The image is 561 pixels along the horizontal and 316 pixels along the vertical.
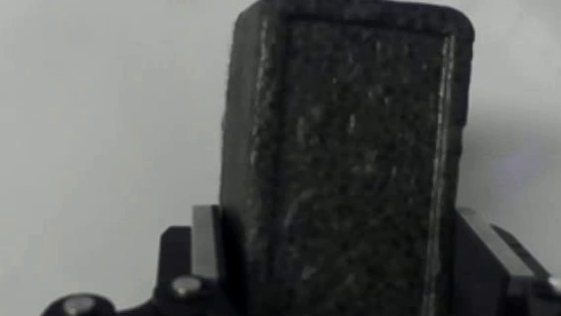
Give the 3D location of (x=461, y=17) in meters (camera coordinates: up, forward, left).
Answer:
(0.029, 0.152, -0.036)

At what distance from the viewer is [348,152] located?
14.7cm

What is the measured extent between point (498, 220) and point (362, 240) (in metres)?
0.124

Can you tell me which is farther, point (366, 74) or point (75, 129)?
point (75, 129)

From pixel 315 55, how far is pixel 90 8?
108 millimetres

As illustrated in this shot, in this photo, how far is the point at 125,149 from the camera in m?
0.210

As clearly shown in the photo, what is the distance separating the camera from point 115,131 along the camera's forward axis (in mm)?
211

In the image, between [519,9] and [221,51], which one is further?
[519,9]

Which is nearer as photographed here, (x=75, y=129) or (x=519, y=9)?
(x=75, y=129)

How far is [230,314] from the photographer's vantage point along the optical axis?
0.380 ft

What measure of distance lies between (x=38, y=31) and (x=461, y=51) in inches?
5.05

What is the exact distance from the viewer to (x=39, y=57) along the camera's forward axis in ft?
0.692

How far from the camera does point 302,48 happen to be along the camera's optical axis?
14.4 cm

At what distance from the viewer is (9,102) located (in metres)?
0.201

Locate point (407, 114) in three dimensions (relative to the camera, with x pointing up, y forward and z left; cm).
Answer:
(0.9, 15.0, -2.5)

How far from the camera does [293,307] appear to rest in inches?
5.71

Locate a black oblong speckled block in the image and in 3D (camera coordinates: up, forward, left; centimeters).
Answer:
(355, 133), at (0.5, 14.7, -1.5)

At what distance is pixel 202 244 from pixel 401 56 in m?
0.055
